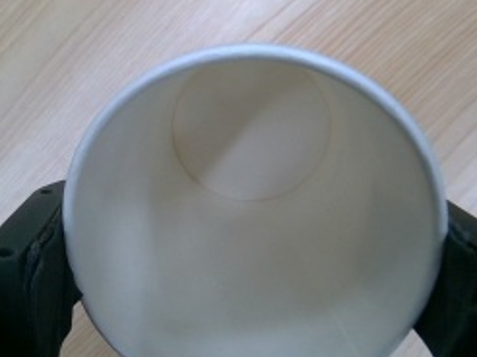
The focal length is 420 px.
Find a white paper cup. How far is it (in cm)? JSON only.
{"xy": [239, 229], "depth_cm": 13.7}
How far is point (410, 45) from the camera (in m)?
0.18
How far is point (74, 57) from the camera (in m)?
0.18
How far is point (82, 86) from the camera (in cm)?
17.8
